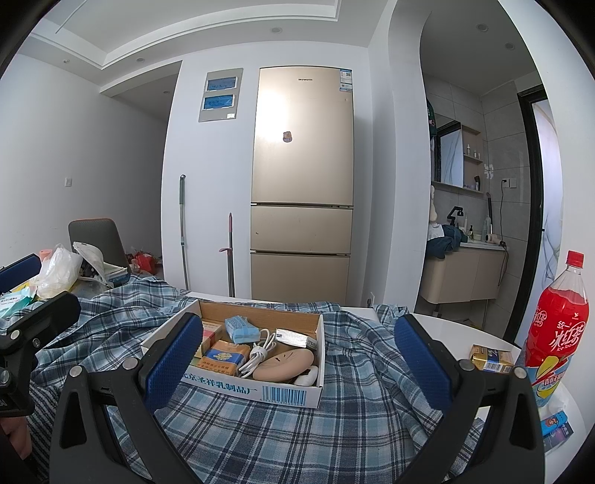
Tell me the distance between the camera and point 330,215.
(A) 0.64 metres
(B) 2.03 metres
(C) 1.14 metres
C
Next, the distance between point 460,173 and point 476,319.
(A) 0.65 metres
(B) 1.36 metres
B
From the camera's point of view, is point 121,124 more than 1 metre away?
(A) Yes
(B) No
A
